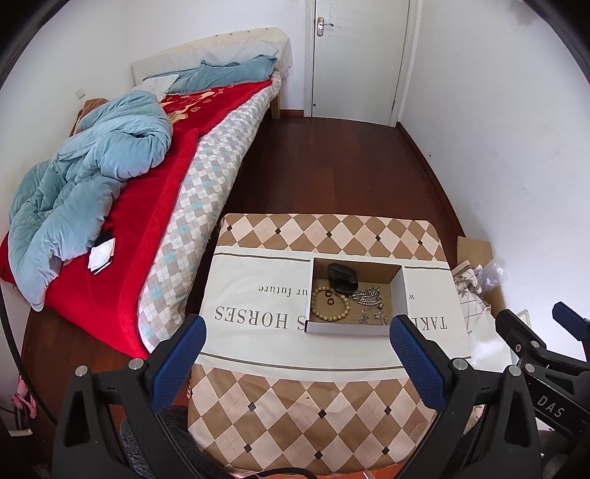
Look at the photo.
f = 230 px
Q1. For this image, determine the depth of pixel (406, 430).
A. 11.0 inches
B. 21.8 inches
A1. A

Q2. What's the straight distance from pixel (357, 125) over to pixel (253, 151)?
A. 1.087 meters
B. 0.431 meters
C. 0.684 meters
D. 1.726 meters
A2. A

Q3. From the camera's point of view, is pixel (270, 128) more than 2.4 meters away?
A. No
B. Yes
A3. A

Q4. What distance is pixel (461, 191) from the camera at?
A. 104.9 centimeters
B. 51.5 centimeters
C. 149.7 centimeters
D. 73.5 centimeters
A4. A

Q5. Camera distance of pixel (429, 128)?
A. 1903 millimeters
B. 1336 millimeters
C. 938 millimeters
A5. B

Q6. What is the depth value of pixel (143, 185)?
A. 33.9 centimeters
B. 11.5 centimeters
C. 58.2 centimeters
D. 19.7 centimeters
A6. C

